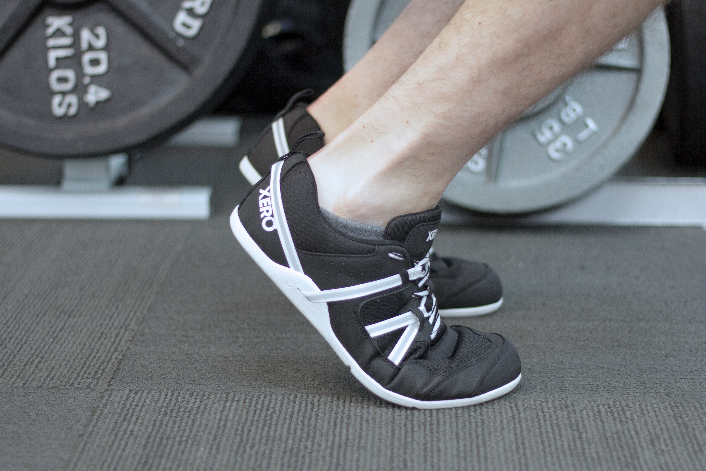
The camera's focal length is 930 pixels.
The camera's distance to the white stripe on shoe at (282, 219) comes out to 29.4 inches.
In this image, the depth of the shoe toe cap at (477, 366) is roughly 30.2 inches.
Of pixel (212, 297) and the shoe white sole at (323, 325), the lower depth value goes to the shoe white sole at (323, 325).
